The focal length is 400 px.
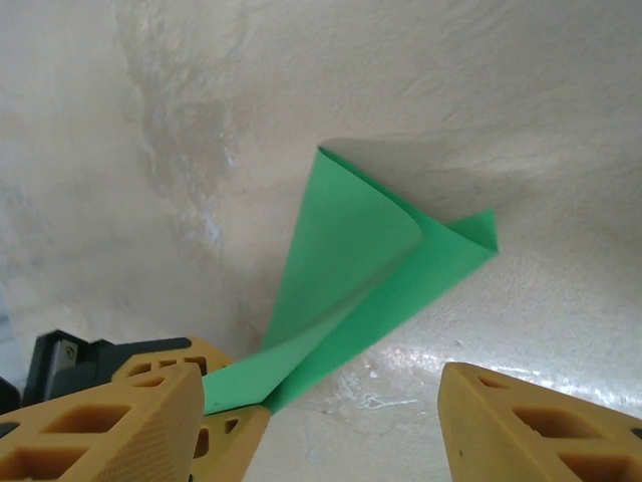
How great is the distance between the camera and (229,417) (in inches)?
6.38

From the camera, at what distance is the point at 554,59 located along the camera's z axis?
10.5 cm

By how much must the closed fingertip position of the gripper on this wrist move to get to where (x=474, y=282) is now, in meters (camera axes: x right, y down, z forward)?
(0.052, -0.019, 0.039)

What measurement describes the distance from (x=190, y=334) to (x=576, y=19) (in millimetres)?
249

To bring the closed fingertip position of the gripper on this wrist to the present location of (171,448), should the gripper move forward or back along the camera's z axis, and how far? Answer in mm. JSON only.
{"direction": "back", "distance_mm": 17}

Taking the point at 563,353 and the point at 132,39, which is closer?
the point at 563,353

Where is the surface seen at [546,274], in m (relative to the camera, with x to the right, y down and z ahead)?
(0.069, 0.011, 0.118)

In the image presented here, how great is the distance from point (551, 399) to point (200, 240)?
19.2cm

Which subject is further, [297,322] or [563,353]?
[297,322]

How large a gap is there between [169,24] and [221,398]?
0.181m

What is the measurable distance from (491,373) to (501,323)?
0.052 metres

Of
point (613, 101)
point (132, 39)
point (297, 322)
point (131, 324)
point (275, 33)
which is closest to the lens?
point (613, 101)

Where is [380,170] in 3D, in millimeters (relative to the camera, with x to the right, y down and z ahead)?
(23, -25, 145)

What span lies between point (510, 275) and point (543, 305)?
13mm

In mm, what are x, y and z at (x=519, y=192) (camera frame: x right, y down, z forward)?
(60, -14, 118)

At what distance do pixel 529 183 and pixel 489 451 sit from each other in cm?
7.8

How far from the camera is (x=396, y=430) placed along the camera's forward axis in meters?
0.168

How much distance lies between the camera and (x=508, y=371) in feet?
0.434

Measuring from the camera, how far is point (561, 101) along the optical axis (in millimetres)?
106

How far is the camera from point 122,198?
0.273 metres

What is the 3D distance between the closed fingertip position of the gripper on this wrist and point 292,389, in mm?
80

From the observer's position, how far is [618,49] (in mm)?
96

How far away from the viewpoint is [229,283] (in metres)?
0.218

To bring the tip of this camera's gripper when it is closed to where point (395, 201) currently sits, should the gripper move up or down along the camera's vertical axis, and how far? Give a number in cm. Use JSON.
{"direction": "up", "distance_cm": 4.7}

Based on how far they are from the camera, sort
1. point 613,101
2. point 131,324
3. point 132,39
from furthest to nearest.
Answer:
point 131,324
point 132,39
point 613,101

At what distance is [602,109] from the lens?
10.1 cm

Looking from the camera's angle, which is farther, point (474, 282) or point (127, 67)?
point (127, 67)
